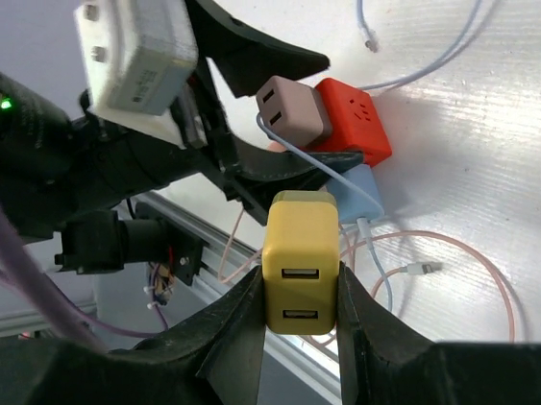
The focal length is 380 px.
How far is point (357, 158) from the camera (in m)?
0.27
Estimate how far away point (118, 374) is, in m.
0.03
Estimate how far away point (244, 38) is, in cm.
24.1
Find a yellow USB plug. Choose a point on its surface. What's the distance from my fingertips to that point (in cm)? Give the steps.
Where the fingertips would meet: at (301, 275), depth ≈ 14.9 cm
Yellow USB plug: at (302, 242), depth ≈ 12.8 cm
Forward = object depth - fingertip depth = 12.8 - 14.9 = -2.1 cm
Right of the fingertips ≈ 0.1 cm
Down from the fingertips ≈ -1.4 cm
Straight-line distance = √(forward² + right² + down²) = √((-2.1)² + 0.1² + (-1.4)²) = 2.5 cm
